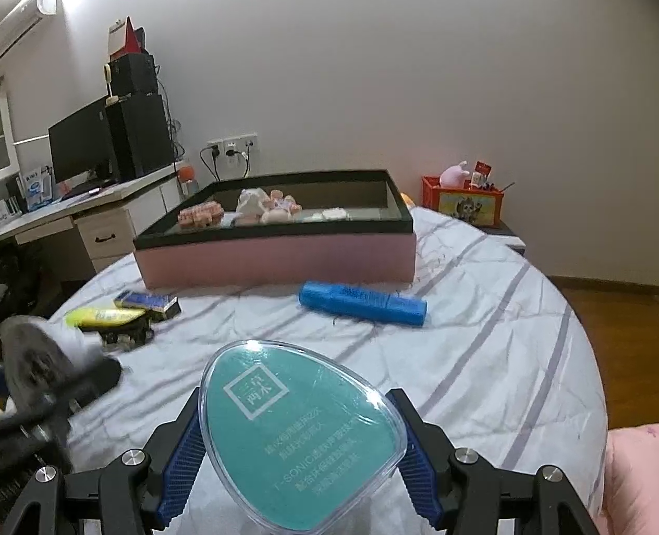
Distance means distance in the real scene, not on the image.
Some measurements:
- How far off is the spot at (246, 288) from the spot at (183, 532)? Tell me briefly.
- Looks like 21.9 cm.
- For this image, determine the depth of the teal clamshell case seen at (303, 435). Answer in a sentence. Don't guess: give 'null' if it isn't shown.
- Its depth is about 8.1 cm.
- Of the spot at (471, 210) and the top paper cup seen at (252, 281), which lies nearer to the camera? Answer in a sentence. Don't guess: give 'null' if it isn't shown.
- null
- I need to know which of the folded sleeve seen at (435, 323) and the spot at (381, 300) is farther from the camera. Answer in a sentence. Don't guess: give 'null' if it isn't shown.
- null
- Of the spot at (267, 440) and the spot at (321, 172), which has the smaller depth? Answer in a sentence.
- The spot at (267, 440) sits closer.
